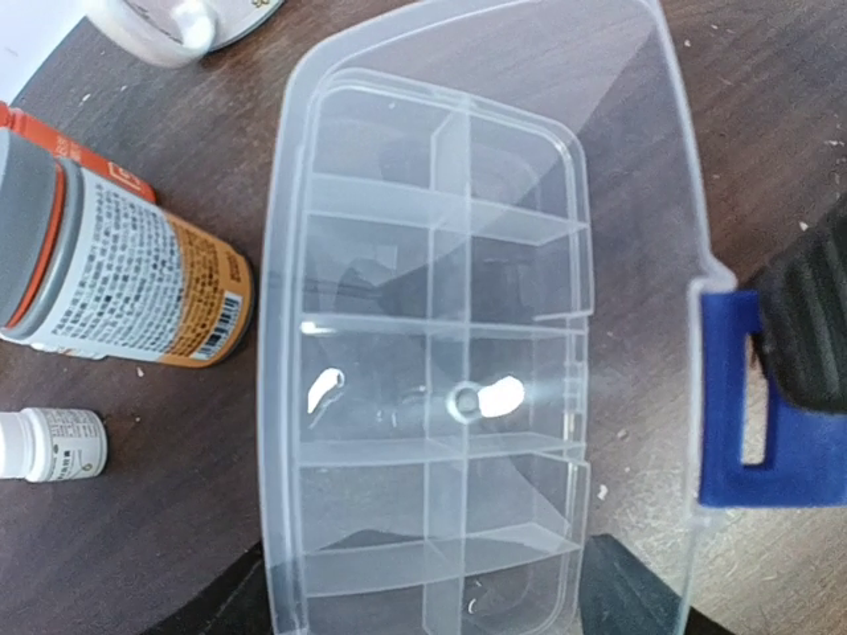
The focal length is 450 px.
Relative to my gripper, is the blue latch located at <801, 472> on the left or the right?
right

